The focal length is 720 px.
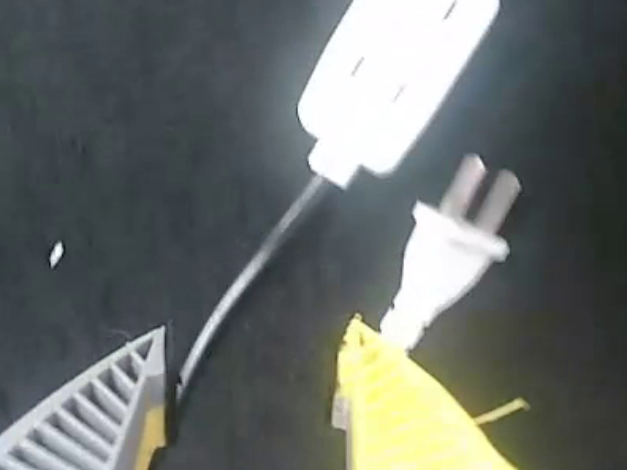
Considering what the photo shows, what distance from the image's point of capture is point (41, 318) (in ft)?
0.62

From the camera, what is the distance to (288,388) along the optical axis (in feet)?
0.61

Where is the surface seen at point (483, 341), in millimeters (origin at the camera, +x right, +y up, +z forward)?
(42, -26, 181)

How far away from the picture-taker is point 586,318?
0.589ft

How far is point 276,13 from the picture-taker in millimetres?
187

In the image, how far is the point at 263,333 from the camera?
18.6 centimetres

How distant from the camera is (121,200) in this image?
19.0 centimetres

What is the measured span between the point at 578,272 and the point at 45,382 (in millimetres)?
140

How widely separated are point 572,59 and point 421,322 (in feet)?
0.24

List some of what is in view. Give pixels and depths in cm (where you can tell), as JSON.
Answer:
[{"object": "outlet socket", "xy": [398, 59], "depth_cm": 16.7}, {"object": "two-prong plug", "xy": [450, 249]}]

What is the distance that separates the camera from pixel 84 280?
190mm

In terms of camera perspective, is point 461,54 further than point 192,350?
No

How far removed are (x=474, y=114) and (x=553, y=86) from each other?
0.02m

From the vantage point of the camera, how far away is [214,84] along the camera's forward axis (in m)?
0.19

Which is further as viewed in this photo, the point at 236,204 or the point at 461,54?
the point at 236,204

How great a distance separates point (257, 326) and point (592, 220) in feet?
0.28

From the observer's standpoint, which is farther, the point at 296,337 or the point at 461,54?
the point at 296,337

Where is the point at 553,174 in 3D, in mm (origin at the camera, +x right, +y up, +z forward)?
(57, 14, 181)
